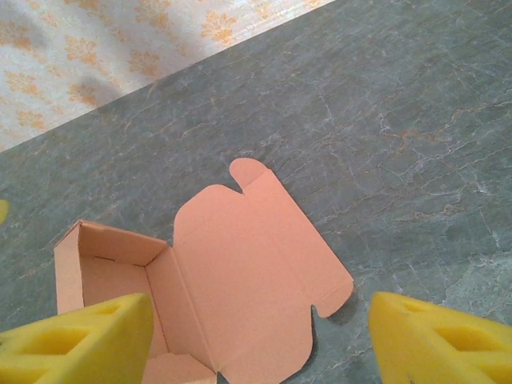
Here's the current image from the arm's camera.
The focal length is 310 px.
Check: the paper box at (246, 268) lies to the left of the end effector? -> yes
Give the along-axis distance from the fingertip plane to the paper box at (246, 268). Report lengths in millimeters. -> about 167 millimeters
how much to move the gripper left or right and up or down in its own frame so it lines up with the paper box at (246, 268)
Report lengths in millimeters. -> left 13 millimeters / down 126 millimeters
